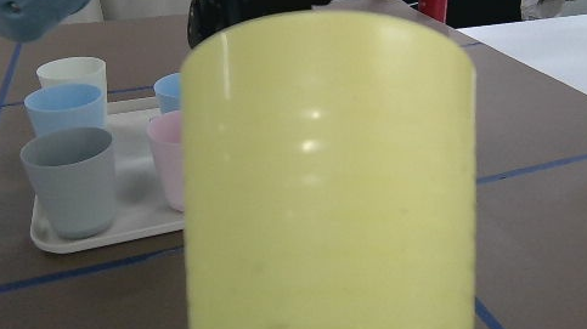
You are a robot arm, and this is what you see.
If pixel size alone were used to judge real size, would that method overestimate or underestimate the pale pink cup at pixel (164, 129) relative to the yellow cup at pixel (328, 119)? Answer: underestimate
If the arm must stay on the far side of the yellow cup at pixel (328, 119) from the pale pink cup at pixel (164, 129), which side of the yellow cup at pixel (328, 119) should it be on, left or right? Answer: right
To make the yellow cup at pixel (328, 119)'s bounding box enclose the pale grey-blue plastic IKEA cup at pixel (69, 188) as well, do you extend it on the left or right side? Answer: left
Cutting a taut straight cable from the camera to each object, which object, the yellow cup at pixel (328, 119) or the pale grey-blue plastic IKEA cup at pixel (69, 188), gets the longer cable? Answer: the pale grey-blue plastic IKEA cup
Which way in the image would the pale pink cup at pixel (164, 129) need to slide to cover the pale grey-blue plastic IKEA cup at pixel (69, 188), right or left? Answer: left
